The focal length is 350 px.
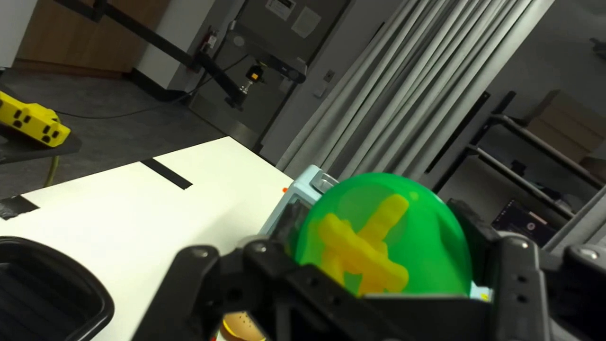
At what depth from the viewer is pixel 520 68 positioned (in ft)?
8.659

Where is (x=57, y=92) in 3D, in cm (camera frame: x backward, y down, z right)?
(-209.1, -47.4, -148.4)

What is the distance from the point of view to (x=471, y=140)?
8.928ft

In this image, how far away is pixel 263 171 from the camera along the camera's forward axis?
108.1cm

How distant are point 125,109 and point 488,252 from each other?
2.698 meters

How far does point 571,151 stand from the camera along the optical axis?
8.133 ft

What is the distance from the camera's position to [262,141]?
10.079 feet

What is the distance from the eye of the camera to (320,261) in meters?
0.141

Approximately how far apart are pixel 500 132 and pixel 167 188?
8.679ft

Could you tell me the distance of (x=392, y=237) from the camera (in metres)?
0.139

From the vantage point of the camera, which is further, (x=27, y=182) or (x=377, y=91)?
(x=377, y=91)

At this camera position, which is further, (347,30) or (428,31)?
(347,30)

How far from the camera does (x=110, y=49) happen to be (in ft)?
8.261

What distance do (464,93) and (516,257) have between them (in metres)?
2.673

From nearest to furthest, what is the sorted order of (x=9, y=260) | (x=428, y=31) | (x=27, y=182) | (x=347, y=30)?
1. (x=9, y=260)
2. (x=27, y=182)
3. (x=428, y=31)
4. (x=347, y=30)

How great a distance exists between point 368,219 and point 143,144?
2.262 meters

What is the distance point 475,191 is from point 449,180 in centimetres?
20.4

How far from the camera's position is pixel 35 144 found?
49.1 cm

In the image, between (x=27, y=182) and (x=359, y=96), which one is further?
(x=359, y=96)

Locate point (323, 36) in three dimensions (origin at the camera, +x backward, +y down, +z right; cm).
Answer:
(-282.5, -109.5, 15.1)

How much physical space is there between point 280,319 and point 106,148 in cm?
207.1

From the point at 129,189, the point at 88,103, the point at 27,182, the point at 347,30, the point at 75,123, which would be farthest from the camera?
the point at 347,30

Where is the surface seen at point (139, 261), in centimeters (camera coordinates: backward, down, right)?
(-47.3, 12.3, -22.4)
